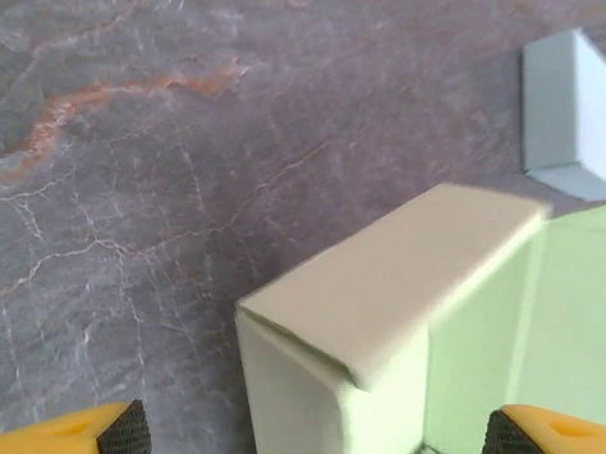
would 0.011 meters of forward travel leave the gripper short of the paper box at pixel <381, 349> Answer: Yep
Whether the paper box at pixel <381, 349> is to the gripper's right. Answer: Yep
